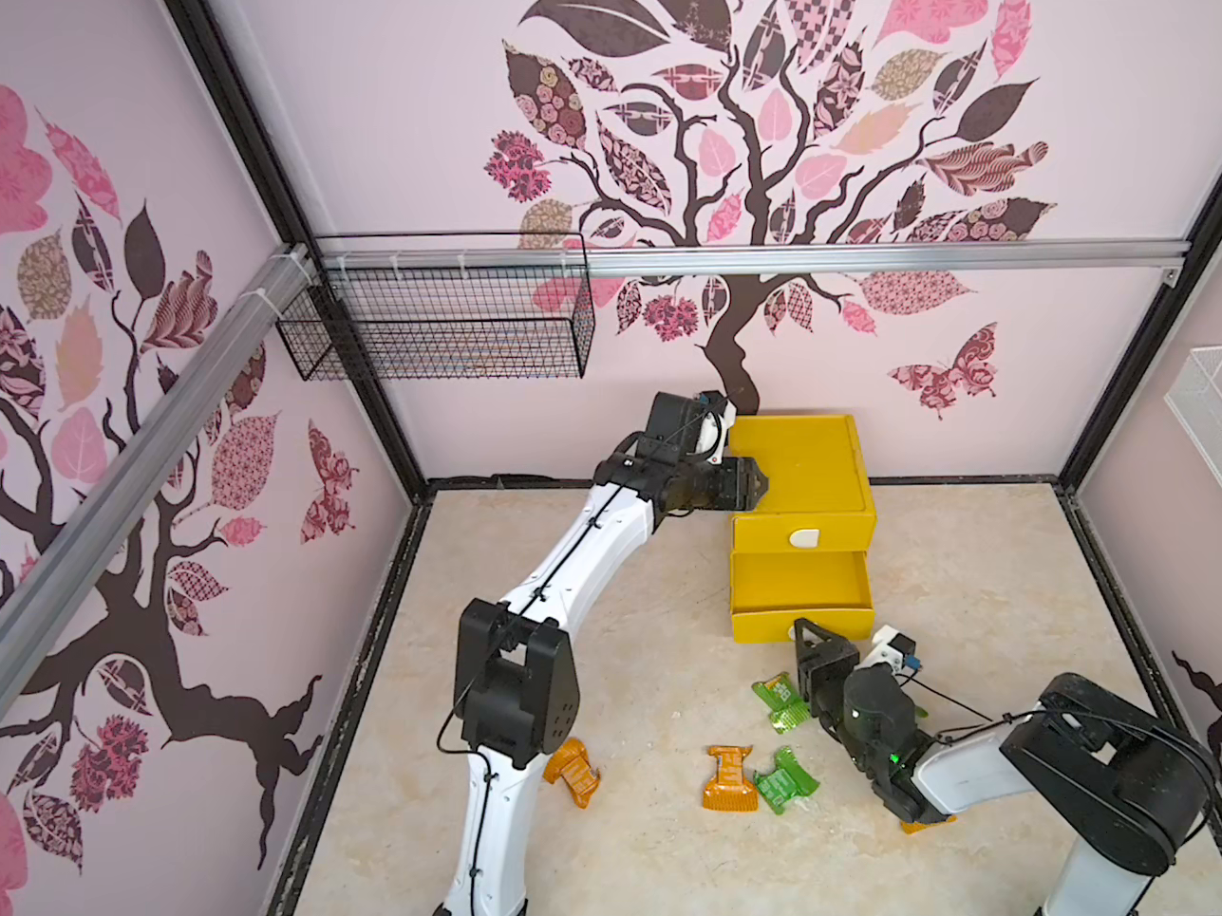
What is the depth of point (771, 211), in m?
0.931
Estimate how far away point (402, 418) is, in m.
1.177
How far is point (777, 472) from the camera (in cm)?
94.3
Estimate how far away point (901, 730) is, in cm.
70.2
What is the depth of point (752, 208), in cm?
93.0
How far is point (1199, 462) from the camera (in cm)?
88.5
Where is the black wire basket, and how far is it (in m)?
(338, 324), 0.997 m
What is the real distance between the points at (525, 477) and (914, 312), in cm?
71.6
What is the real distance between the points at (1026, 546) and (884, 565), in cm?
25.2
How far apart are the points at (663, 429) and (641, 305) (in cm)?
38.5
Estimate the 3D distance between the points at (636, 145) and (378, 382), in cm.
55.3
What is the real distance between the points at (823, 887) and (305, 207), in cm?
110.5
